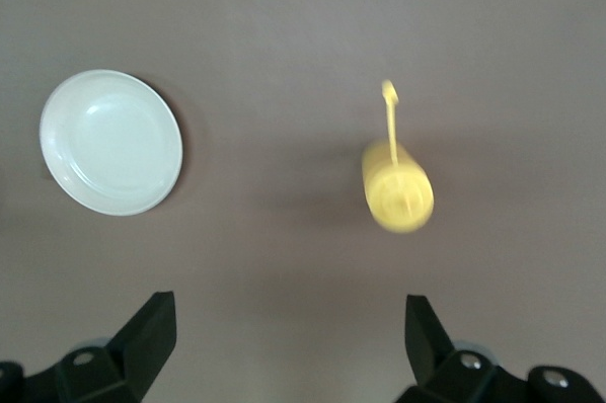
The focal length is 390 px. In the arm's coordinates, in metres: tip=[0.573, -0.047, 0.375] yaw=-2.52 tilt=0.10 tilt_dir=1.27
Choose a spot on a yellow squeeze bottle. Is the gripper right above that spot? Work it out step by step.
Yellow squeeze bottle: at (399, 194)
Where the gripper would land: (329, 157)
Error right in the picture ~ 0.071 m
Error up in the picture ~ -0.007 m
Picture right, in the arm's axes = (cos(yaw), sin(yaw)) = (cos(-2.52), sin(-2.52)) = (-0.813, -0.582)
Picture up, in the arm's axes = (-sin(yaw), cos(yaw)) = (0.582, -0.813)
Move = error right * picture right + error up * picture up = 0.071 * (-0.813, -0.582) + (-0.007) * (0.582, -0.813) = (-0.062, -0.036) m
Goal = tip + move = (0.573, -0.047) + (-0.062, -0.036) = (0.511, -0.083) m
Length of the move = sqrt((-0.062)**2 + (-0.036)**2) = 0.072 m
Lined up (within 0.02 m)? 0.072 >= 0.02, so no
